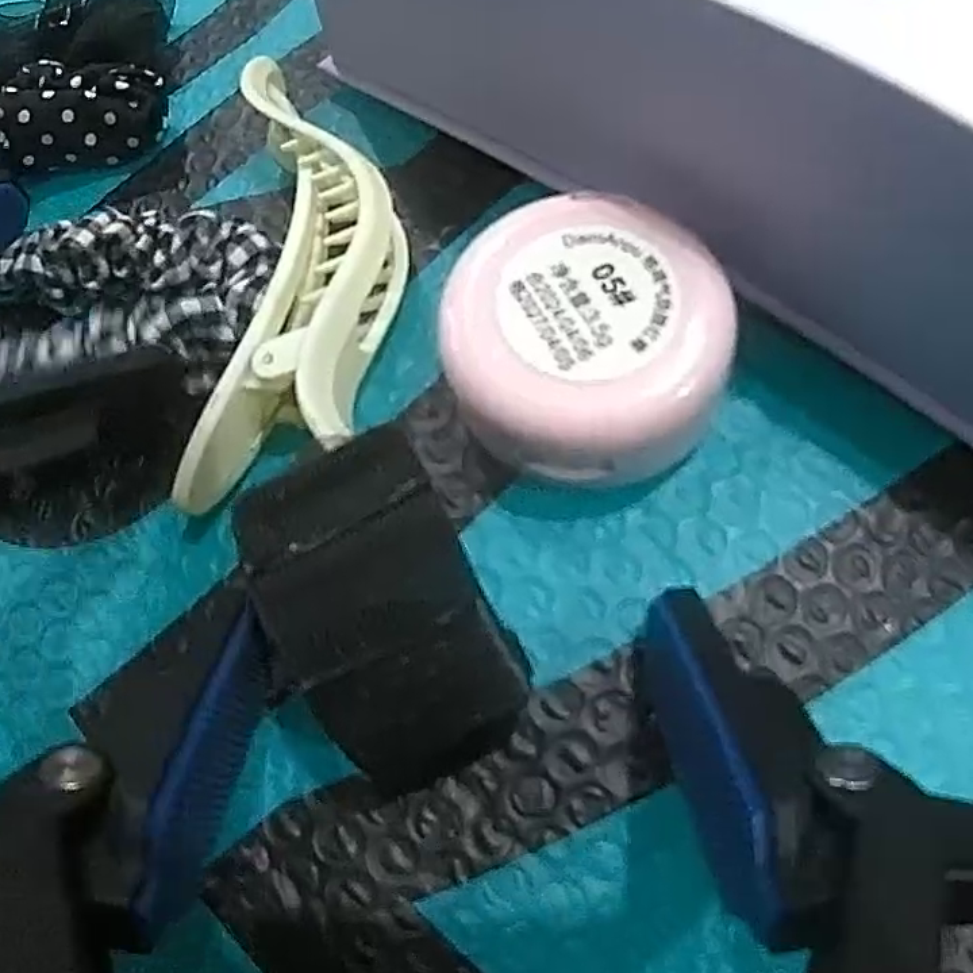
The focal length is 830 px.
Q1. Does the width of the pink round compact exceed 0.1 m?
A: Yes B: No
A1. B

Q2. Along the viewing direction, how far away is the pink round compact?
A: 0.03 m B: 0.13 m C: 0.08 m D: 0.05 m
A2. B

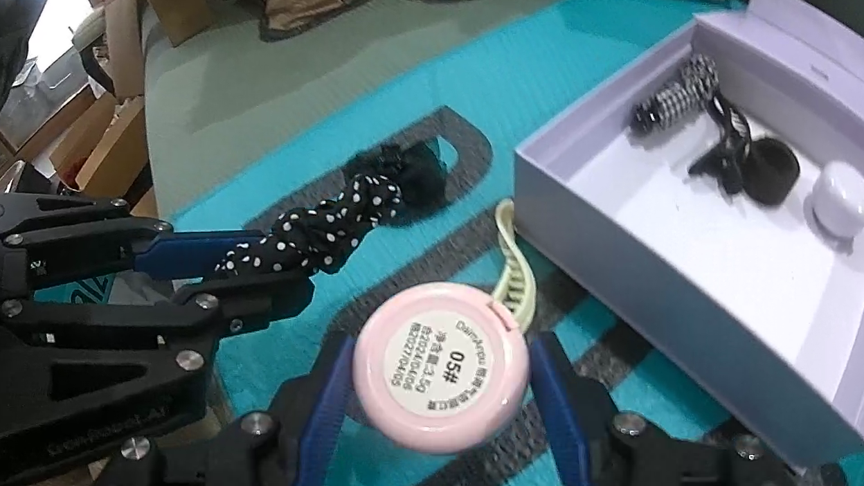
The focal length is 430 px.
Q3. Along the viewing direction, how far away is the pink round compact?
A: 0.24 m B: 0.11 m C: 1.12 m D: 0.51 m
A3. B

